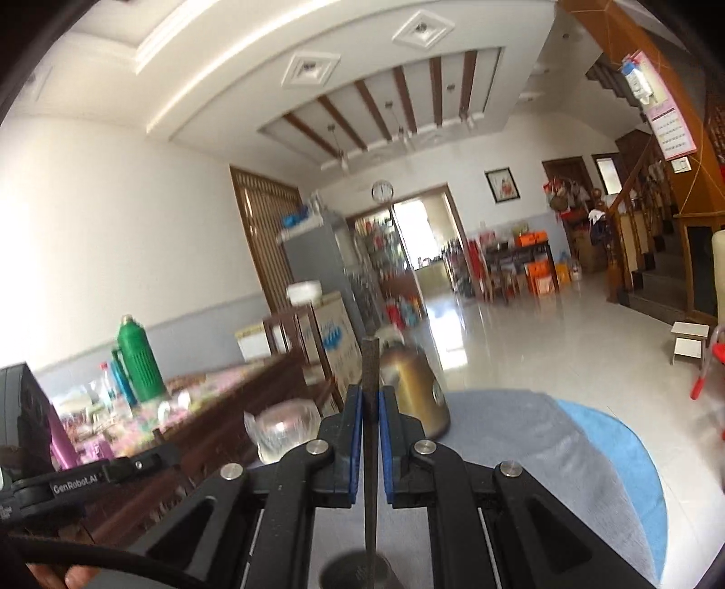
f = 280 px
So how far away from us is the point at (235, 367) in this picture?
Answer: Somewhere near 1.012 m.
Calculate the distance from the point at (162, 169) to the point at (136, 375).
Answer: Somewhere around 1.771 m.
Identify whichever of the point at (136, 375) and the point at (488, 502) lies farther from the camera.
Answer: the point at (136, 375)
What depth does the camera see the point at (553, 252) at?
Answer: 3.711 m or so.
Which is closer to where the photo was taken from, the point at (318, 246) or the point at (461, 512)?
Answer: The nearer one is the point at (461, 512).
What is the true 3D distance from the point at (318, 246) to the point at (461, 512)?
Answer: Straight line: 3.021 m.
